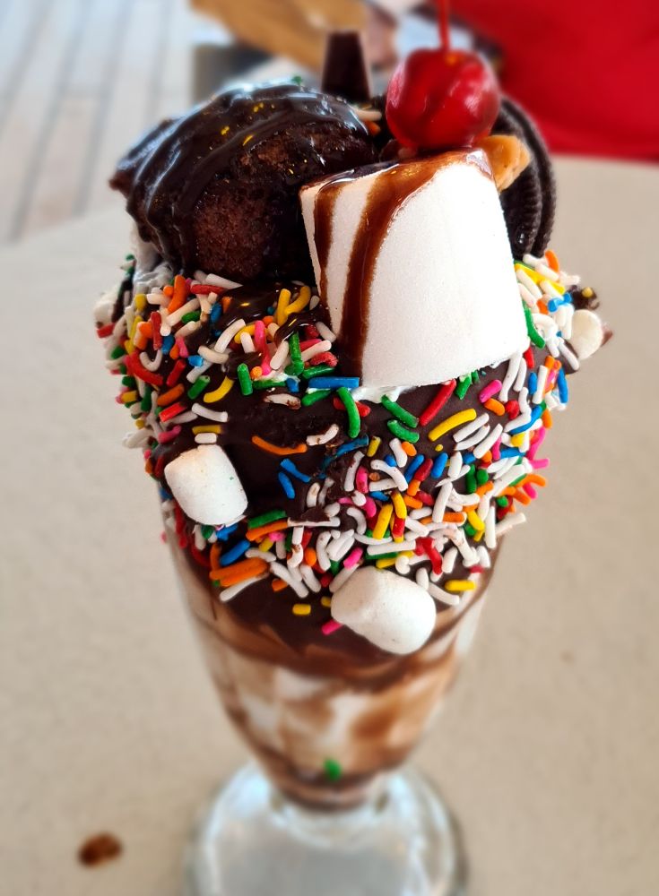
> How far does the camera sit from the white marshmallow cube at pixel 426,271? In centimeters, please. Round it. Answer in JSON.
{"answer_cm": 27}
> I'd like the distance from the camera to point 307,155. In centimeters, please. Round it. Answer in JSON.
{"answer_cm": 29}
> What's the depth of the oreo cookie at pixel 528,186 in this frame? In centimeters, please. Round it. Answer in JSON.
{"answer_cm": 31}
